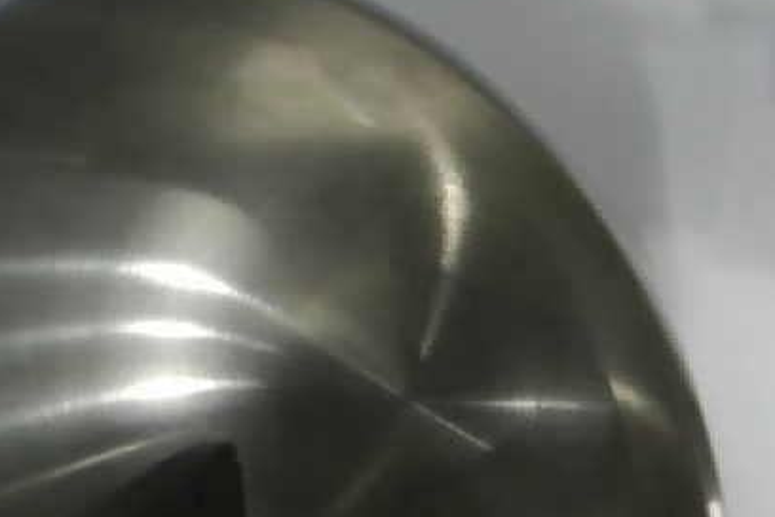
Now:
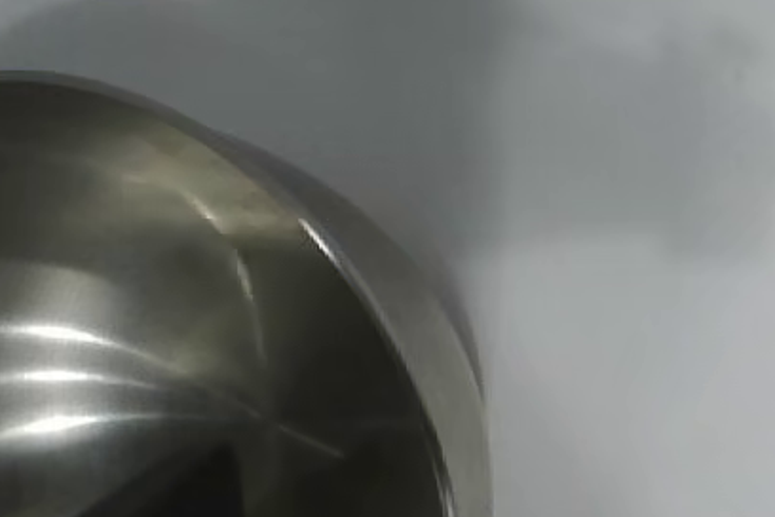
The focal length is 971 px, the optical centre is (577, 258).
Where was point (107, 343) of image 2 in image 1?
[228, 292]
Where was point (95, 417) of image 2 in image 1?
[205, 382]
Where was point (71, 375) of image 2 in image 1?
[181, 329]
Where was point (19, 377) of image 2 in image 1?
[124, 328]
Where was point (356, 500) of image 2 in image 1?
[502, 499]
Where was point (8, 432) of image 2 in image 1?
[107, 394]
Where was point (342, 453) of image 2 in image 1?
[489, 444]
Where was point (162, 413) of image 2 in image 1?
[279, 382]
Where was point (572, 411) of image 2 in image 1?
[767, 421]
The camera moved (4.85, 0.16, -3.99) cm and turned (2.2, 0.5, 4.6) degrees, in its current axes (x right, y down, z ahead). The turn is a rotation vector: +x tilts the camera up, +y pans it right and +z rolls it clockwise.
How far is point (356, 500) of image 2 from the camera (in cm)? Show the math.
In image 1: (502, 499)
Lens distortion: small
Corrected for the turn = (502, 499) rotated by (-2.2, -0.5, -4.6) degrees = (514, 545)
Shift in x = 514 - 356 = 158 px
Pixels from centre = 514 - 577 = -63 px
Depth = (focal length * move right - pixels from centre * move ahead) / shift = (971 * 4.85 - (-63) * (-3.99)) / 158 = (4709.35 - 251.37) / 158 = 4457.98 / 158 = 28.2 cm
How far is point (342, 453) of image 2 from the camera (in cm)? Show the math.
In image 1: (489, 444)
Lens distortion: small
Corrected for the turn = (489, 444) rotated by (-2.2, -0.5, -4.6) degrees = (497, 490)
Shift in x = 497 - 342 = 155 px
Pixels from centre = 497 - 577 = -80 px
Depth = (focal length * move right - pixels from centre * move ahead) / shift = (971 * 4.85 - (-80) * (-3.99)) / 155 = (4709.35 - 319.2) / 155 = 4390.15 / 155 = 28.3 cm
